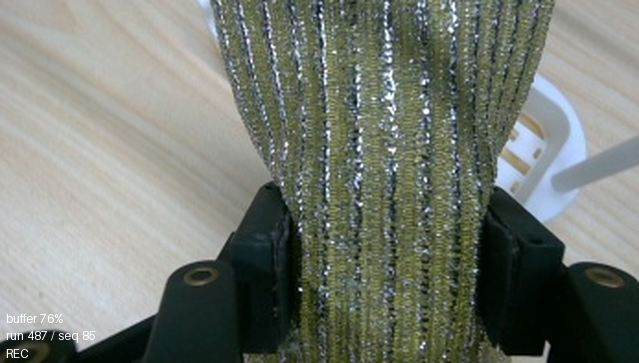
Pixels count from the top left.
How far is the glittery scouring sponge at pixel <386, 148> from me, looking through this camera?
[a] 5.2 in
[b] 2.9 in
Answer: b
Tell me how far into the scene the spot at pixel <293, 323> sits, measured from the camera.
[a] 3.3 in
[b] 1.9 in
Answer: a
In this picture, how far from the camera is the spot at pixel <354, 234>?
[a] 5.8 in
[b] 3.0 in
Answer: b
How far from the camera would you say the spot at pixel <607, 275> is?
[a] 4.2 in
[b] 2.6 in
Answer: b
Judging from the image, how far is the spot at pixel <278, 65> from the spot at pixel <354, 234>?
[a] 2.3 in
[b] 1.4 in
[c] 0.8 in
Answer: b
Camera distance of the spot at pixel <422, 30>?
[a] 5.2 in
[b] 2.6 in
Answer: b
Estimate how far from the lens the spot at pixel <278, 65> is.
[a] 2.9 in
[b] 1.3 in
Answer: a
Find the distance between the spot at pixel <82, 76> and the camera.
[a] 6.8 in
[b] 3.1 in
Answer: a
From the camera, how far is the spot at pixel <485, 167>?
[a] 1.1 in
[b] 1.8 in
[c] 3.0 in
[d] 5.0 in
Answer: c
